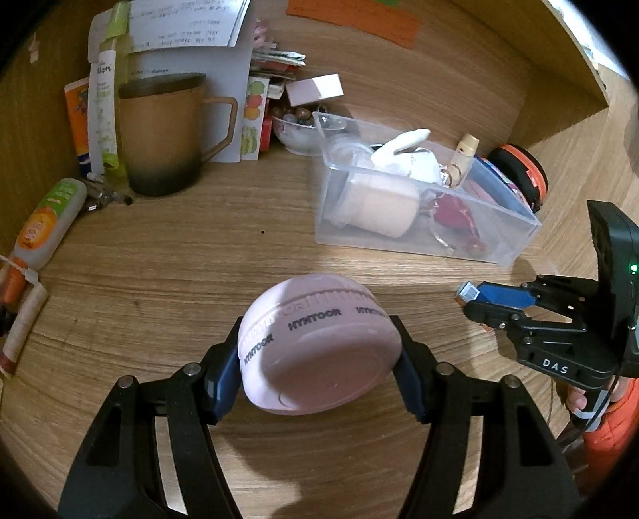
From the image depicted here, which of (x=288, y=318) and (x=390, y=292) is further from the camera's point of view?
(x=390, y=292)

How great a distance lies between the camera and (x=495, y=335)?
6.68 inches

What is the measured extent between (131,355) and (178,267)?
0.071m

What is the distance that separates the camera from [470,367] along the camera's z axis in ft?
0.473

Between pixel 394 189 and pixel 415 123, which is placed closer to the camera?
pixel 394 189

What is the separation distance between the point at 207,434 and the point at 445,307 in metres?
0.189

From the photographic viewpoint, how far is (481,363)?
0.148 m

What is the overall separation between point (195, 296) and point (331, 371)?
0.108 m

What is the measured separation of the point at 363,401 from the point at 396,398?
0.021 meters

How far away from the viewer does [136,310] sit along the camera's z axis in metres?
0.122

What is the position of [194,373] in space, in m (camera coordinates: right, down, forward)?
(-0.043, 0.039, 0.070)

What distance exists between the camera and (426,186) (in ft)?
0.531

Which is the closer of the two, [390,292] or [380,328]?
[380,328]

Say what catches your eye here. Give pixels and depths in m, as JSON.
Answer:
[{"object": "blue box", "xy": [469, 291], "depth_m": 0.188}, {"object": "orange-and-black round case", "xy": [519, 172], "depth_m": 0.328}, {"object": "brown mug", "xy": [164, 136], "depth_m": 0.161}, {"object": "small bowl", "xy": [296, 132], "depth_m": 0.277}, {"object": "round pink case", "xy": [320, 347], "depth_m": 0.067}]

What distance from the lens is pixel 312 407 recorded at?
9.1cm

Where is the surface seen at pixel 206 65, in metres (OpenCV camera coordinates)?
(-0.117, -0.199, 0.175)

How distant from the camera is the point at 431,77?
308 millimetres

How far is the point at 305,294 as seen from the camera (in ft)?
0.258
